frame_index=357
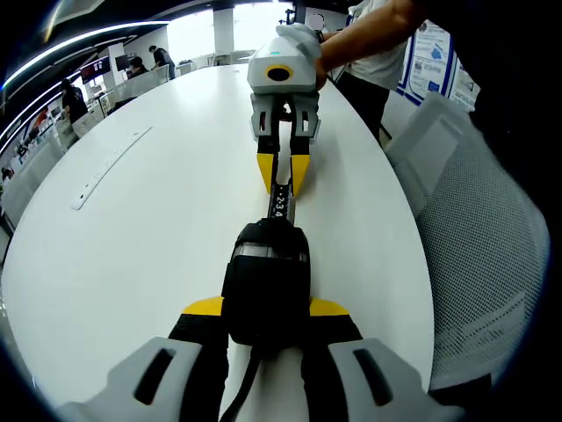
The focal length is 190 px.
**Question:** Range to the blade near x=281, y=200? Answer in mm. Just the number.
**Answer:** 217

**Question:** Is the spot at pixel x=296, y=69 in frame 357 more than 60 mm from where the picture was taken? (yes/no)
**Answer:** yes

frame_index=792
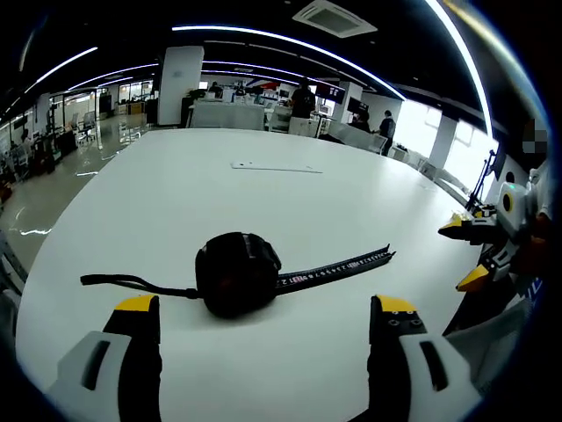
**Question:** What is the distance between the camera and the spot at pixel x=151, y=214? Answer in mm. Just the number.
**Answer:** 290

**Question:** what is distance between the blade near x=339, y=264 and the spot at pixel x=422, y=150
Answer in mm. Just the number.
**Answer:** 6130

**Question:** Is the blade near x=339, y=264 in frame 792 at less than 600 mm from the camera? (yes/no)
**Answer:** yes

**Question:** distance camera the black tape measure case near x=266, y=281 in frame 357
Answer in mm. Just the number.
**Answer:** 84

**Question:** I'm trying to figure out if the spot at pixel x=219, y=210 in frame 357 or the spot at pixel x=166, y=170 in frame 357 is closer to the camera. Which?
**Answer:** spot at pixel x=219, y=210 in frame 357

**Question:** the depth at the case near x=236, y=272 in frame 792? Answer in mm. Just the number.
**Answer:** 154

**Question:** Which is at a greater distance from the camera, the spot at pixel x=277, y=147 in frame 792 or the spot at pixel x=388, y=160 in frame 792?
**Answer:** spot at pixel x=388, y=160 in frame 792

